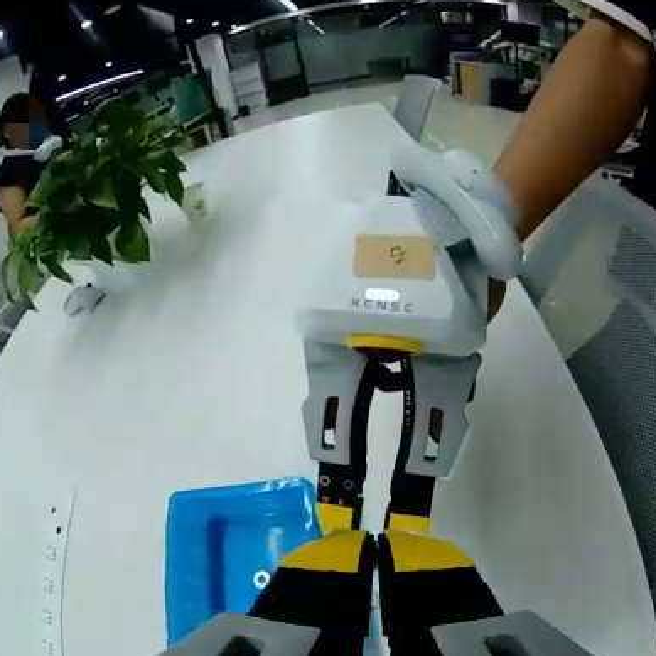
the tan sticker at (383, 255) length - 2.5 cm
